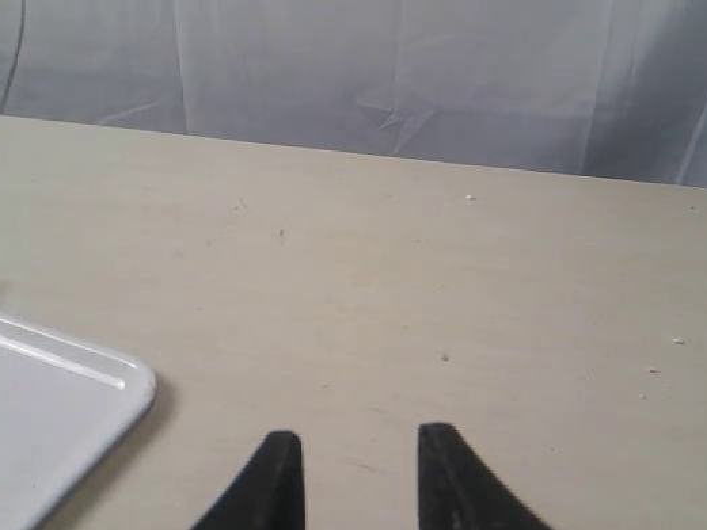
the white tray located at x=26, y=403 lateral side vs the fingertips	left
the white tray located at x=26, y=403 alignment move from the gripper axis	left 0.17 m; down 0.11 m
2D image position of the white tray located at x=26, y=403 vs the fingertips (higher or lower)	higher
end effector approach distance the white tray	0.22 m
